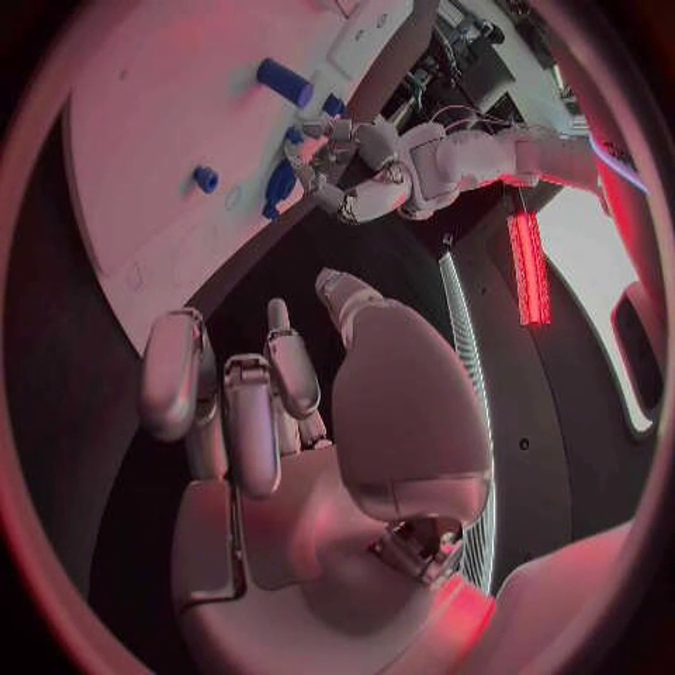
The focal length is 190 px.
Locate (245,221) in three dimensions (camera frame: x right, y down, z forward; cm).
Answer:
(-11.8, -12.2, 22.1)

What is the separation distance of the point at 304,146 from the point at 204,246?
7.74 inches

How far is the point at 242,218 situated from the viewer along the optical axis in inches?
8.26

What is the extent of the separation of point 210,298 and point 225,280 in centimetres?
3.8

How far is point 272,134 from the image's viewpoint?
0.148 metres

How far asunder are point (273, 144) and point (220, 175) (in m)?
0.080

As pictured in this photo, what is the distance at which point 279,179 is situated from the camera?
0.216 meters

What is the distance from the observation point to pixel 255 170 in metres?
0.167

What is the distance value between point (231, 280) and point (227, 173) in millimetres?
202

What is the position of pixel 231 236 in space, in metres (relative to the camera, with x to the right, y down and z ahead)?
(-0.131, -0.101, 0.210)

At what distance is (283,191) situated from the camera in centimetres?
23.8

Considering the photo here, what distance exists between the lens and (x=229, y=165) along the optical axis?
12.4cm

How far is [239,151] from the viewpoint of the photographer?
12.3cm

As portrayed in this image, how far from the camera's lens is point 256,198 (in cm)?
21.2

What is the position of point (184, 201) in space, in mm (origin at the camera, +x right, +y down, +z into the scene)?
(-108, -78, 100)

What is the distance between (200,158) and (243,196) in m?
0.097

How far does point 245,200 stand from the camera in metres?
0.188
